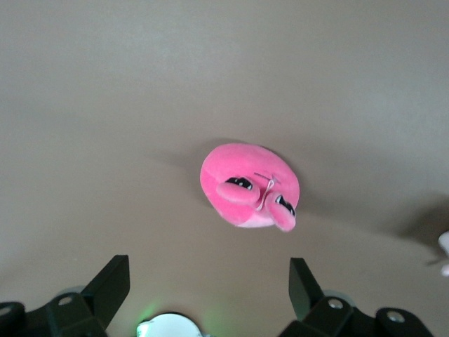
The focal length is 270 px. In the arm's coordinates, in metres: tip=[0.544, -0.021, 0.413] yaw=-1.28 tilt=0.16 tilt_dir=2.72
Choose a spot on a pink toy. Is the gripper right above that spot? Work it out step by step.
Pink toy: pixel (250, 185)
Spot straight below the gripper: (236, 180)
Gap right in the picture ≈ 0.019 m
Gap up in the picture ≈ -0.007 m
Picture right, in the arm's axes = (cos(yaw), sin(yaw)) = (cos(-1.28), sin(-1.28)) = (0.287, -0.958)
Picture up, in the arm's axes = (-sin(yaw), cos(yaw)) = (0.958, 0.287)
Move = gap right × picture right + gap up × picture up = 0.019 × (0.287, -0.958) + (-0.007) × (0.958, 0.287) = (-0.001, -0.020) m
Target = tip + move = (0.544, -0.021) + (-0.001, -0.020) = (0.543, -0.041) m
Length of the move = √((-0.001)² + (-0.020)²) = 0.02002 m
Lined up (within 0.02 m)? 0.02002 ≥ 0.02, so no
